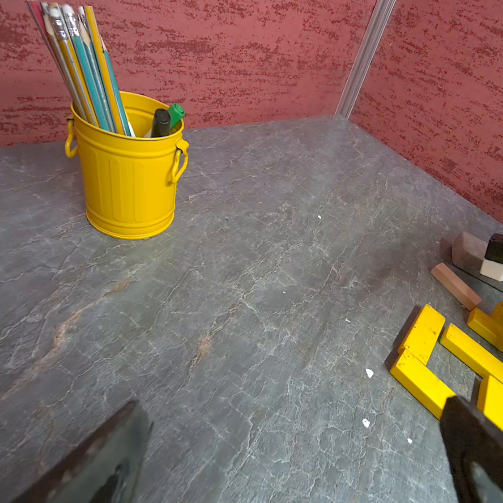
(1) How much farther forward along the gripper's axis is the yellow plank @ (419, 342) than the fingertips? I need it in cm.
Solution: Around 20.3 cm
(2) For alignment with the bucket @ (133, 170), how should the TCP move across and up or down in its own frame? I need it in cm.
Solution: Left: 15.4 cm / up: 1.5 cm
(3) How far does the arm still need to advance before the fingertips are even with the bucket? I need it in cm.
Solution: Around 22.1 cm
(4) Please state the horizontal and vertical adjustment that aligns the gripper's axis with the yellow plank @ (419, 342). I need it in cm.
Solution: Right: 14.5 cm / down: 17.0 cm
